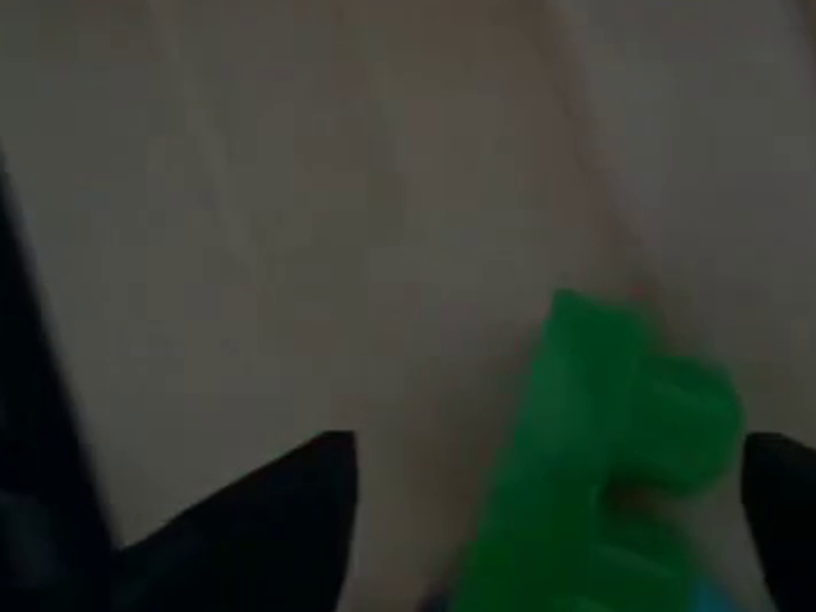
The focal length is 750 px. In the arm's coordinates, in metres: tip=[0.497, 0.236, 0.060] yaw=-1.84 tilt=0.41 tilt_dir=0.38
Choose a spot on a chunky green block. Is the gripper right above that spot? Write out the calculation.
Chunky green block: pixel (578, 569)
Going straight down, the gripper lands at: (576, 434)
Error right in the picture ≈ 0.001 m
Error up in the picture ≈ -0.023 m
Picture right, in the arm's axes = (cos(yaw), sin(yaw)) = (cos(-1.84), sin(-1.84)) = (-0.266, -0.964)
Picture up, in the arm's axes = (-sin(yaw), cos(yaw)) = (0.964, -0.266)
Move = error right × picture right + error up × picture up = 0.001 × (-0.266, -0.964) + (-0.023) × (0.964, -0.266) = (-0.022, 0.005) m
Target = tip + move = (0.497, 0.236) + (-0.022, 0.005) = (0.475, 0.241) m
Distance to move = √((-0.022)² + 0.005²) = 0.023 m
Lined up (within 0.02 m)? 0.023 ≥ 0.02, so no
